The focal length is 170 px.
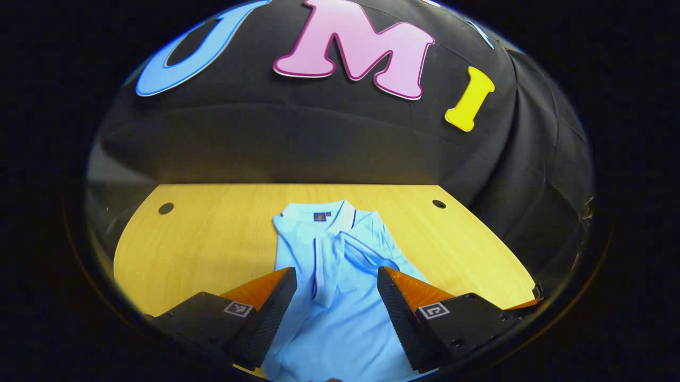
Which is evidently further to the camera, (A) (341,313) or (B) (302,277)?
(B) (302,277)

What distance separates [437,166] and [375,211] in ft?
1.172

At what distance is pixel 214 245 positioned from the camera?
0.229 meters

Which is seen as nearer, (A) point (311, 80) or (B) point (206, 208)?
(A) point (311, 80)

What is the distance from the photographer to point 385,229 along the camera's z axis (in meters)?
0.337

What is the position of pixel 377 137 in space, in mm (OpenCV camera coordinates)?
(87, -166, 408)

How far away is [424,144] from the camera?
46.3 cm

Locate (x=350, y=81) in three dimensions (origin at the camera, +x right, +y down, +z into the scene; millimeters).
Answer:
(14, -262, 277)

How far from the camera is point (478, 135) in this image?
49.0cm

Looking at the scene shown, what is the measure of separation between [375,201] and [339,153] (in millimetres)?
172

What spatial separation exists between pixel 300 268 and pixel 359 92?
15.42 inches

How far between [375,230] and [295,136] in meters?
0.286

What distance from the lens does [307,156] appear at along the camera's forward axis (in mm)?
406

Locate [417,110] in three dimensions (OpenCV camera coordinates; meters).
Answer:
(0.193, -0.251, 0.370)

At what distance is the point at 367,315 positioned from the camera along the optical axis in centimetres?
17.7

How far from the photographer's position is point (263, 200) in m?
0.376

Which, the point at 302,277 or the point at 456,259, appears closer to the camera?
the point at 302,277

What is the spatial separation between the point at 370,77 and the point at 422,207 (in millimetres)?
411

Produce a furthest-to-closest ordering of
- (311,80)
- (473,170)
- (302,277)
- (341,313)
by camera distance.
(473,170) → (311,80) → (302,277) → (341,313)

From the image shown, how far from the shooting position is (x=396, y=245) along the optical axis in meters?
0.306

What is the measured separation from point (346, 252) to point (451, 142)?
53.5 centimetres

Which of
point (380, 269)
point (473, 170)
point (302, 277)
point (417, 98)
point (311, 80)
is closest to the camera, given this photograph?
point (380, 269)

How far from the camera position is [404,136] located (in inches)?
16.73
